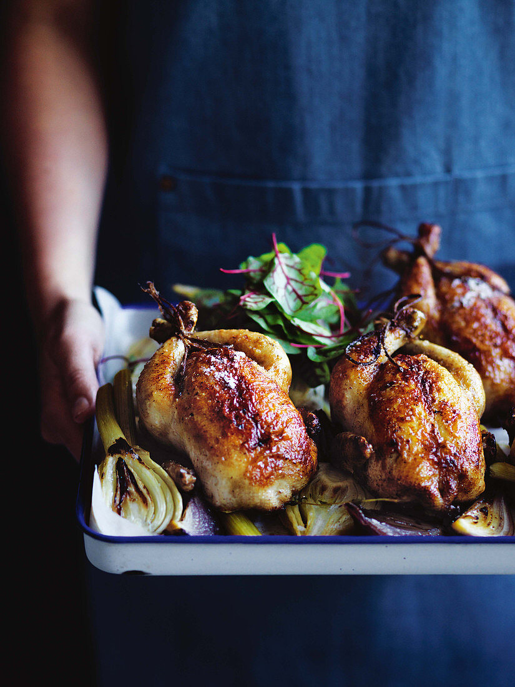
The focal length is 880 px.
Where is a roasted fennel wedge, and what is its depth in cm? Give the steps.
Pixel: (133, 467)
Endpoints: (100, 387), (159, 533)
Apparent size = sqrt((159 - 100)**2 + (533 - 387)**2) = 157 px
True size ~ 10.5 cm
Depth = focal length * true size / apparent size = 880 * 10.5 / 157 = 58.9 cm
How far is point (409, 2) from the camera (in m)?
0.884
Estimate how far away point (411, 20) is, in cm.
89.2
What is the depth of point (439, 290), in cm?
77.3
